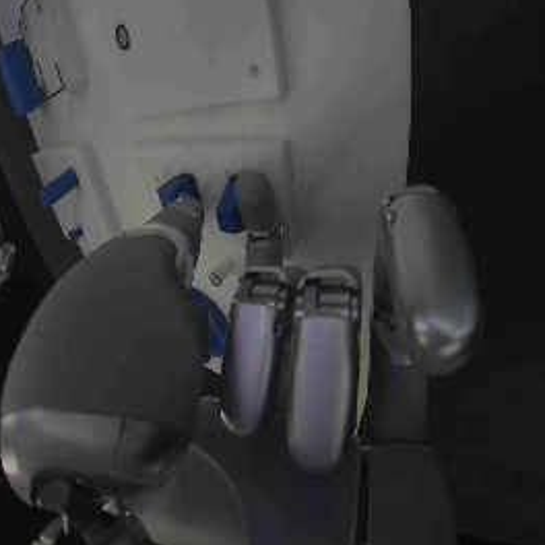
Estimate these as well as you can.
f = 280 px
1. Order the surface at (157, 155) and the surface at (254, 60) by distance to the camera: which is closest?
the surface at (254, 60)
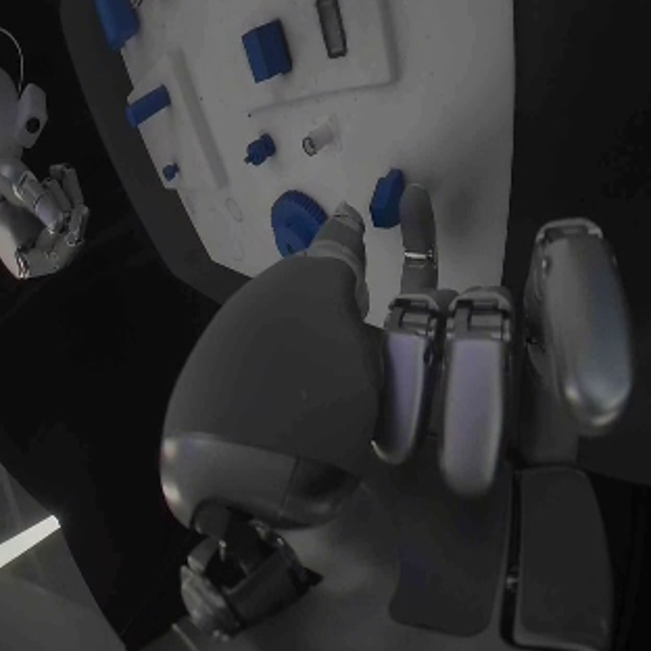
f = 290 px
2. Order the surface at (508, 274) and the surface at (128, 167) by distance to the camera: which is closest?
the surface at (508, 274)
